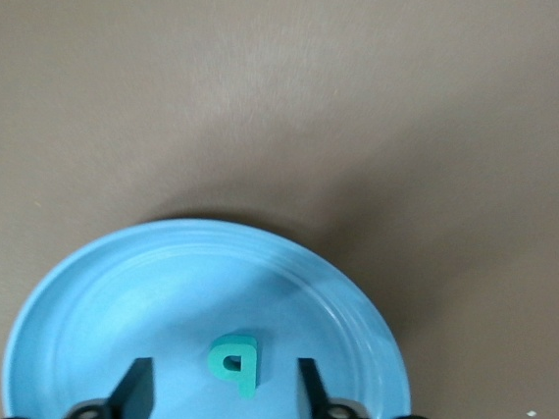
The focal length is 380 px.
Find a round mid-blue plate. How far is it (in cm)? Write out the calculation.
Position in the image: (159, 288)
Endpoints: (9, 341), (394, 341)
Size in pixels = 394 - 9 = 385 px
True size ~ 18.1 cm
Distance = focal length * true size / size in pixels = 380 * 18.1 / 385 = 17.9 cm
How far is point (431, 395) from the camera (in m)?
0.202
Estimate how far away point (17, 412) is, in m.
0.190
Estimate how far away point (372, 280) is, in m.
0.189
